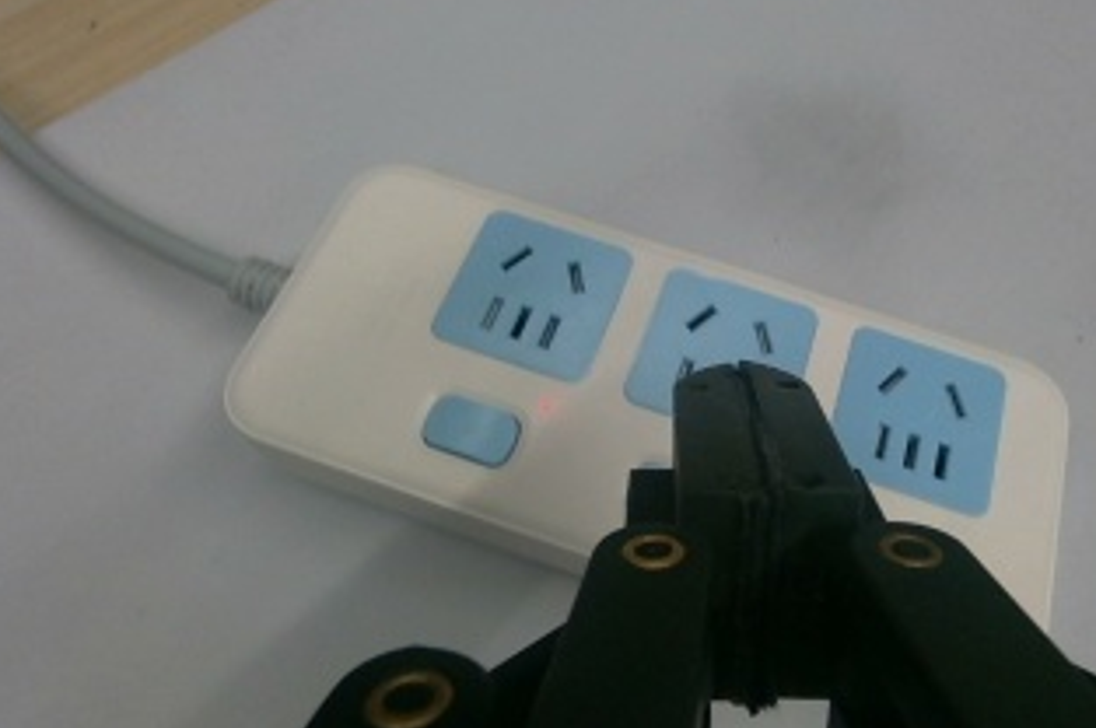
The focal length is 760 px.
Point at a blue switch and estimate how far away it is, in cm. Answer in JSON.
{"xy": [470, 428], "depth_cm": 14.8}
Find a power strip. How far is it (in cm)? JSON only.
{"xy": [481, 334], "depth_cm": 15.6}
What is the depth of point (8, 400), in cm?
17.3
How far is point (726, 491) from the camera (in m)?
0.08
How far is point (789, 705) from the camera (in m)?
0.16
